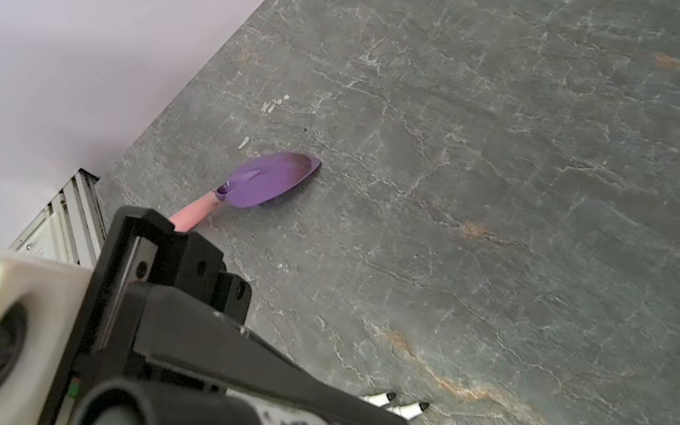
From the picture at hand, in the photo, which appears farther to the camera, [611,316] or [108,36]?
[108,36]

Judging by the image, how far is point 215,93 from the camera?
0.580m

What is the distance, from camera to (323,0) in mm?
556

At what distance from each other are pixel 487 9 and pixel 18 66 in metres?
0.534

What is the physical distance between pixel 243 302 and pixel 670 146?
1.027ft

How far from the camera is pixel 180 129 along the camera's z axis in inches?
23.03

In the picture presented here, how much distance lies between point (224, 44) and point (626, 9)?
43.3 centimetres

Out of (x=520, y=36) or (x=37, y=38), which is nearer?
(x=520, y=36)

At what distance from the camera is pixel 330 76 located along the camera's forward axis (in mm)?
505

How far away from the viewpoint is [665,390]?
306mm

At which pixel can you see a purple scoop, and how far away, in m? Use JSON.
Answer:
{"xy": [267, 180], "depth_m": 0.459}

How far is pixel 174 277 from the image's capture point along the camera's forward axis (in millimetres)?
155

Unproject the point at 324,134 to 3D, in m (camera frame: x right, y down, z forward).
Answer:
(-0.020, -0.076, 0.478)

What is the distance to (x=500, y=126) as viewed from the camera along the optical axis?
15.99 inches

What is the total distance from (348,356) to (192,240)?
24.8 centimetres

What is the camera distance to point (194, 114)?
584mm

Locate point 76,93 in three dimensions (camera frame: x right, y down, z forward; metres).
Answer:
(-0.359, -0.154, 0.562)

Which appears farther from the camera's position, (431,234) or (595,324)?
(431,234)
